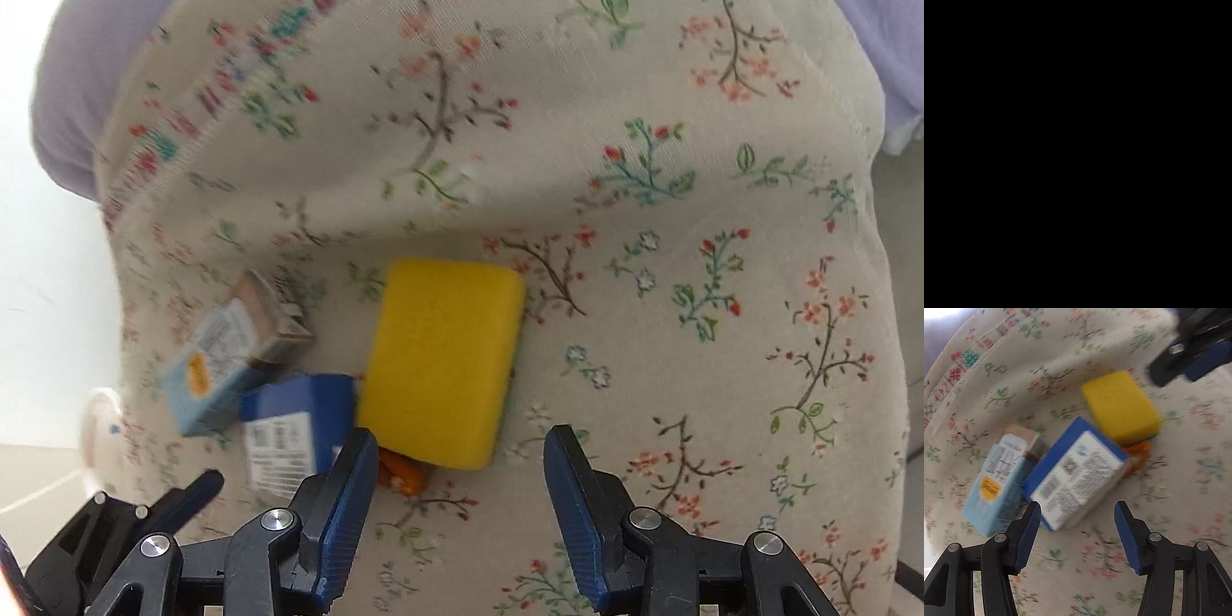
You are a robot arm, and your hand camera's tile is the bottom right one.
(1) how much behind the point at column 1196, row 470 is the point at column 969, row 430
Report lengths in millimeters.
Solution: 22 mm.
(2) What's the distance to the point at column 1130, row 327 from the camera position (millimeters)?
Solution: 161 mm.
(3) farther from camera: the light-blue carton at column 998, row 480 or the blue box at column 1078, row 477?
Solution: The light-blue carton.
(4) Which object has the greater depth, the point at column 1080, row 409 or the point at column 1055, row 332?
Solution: The point at column 1080, row 409.
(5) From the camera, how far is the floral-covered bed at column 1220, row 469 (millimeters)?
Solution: 135 mm.
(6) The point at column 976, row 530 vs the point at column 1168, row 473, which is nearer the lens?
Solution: The point at column 1168, row 473.
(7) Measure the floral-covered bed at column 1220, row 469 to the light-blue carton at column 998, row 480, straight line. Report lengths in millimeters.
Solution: 234 mm.
